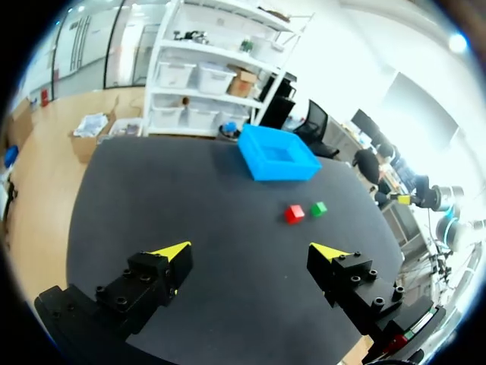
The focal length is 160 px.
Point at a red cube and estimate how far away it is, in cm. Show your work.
Pixel: (294, 214)
Edge pixels: (285, 218), (302, 210)
Size in the image = sqrt((302 - 285)^2 + (218 - 210)^2) = 19 px
True size ≈ 4.5 cm
Distance = focal length * true size / size in the image = 160 * 4.5 / 19 = 37.9 cm
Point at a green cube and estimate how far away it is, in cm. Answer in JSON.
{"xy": [317, 209], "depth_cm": 40.6}
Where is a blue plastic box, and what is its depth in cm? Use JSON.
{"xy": [276, 155], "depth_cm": 53.2}
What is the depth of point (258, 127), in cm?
46.9
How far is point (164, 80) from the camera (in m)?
0.928
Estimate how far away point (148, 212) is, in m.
0.236
